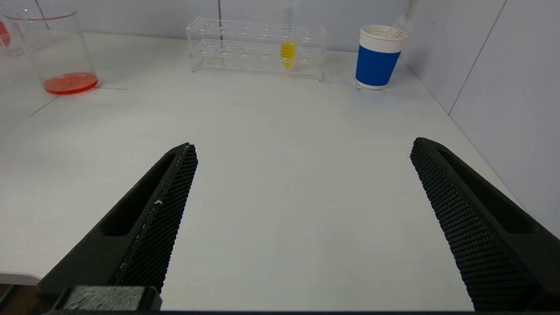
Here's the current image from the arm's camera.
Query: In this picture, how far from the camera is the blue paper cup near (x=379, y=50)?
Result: about 17.8 in
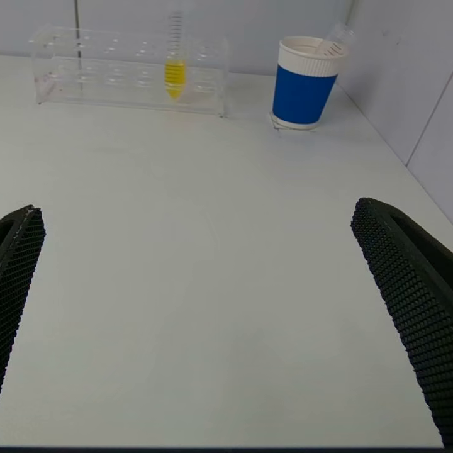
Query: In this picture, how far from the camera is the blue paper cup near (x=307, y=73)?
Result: about 17.8 in
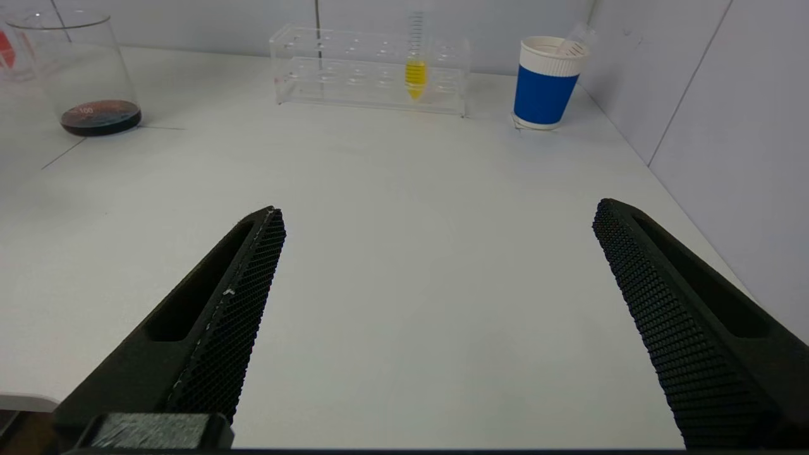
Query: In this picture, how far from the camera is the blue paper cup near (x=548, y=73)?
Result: about 17.8 in
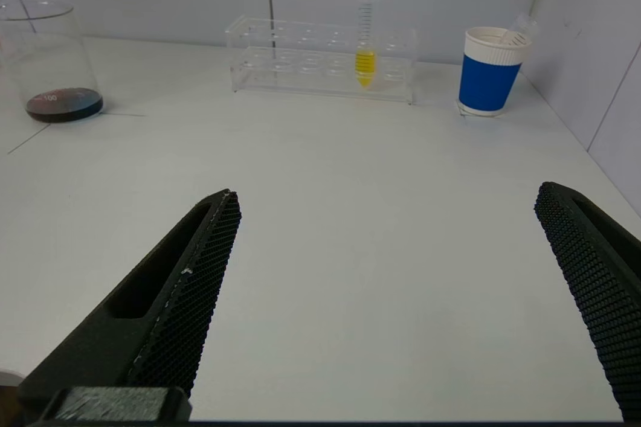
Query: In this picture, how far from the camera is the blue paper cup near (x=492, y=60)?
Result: about 17.7 in
